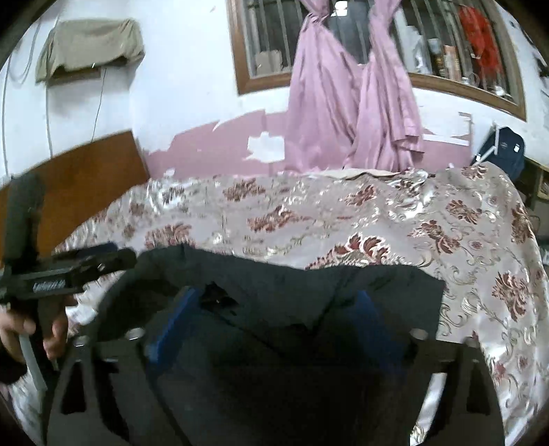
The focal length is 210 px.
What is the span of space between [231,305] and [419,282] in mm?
227

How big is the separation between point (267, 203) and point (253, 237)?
228 millimetres

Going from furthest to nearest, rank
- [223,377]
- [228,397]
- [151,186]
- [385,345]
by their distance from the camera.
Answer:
[151,186], [223,377], [228,397], [385,345]

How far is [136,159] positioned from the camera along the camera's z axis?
1.247 metres

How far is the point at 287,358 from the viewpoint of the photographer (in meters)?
0.179

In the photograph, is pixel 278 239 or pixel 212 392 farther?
pixel 278 239

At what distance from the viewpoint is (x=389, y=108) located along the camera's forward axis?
73.7cm

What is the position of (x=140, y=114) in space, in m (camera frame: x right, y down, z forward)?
(-0.951, -0.785, 1.164)

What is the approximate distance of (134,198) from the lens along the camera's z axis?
3.572ft

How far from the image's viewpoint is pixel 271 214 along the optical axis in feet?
2.028

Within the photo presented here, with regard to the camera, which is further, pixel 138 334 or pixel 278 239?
pixel 278 239

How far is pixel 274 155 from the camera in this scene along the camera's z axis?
3.581 feet

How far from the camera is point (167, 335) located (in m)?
0.072

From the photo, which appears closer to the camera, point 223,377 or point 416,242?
point 223,377

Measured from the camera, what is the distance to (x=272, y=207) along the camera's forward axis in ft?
2.169

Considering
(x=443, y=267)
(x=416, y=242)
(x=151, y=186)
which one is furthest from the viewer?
(x=151, y=186)

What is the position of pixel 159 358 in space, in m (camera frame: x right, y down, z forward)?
(-0.044, 0.051, 0.061)

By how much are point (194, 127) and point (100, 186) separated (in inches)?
27.34

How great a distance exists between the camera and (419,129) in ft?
2.426

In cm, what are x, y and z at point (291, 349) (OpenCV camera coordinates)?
(1.7, 12.5, 18.5)

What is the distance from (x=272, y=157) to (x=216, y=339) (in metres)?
1.020

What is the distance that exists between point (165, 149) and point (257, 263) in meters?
1.311

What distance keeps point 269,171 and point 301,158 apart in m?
0.203
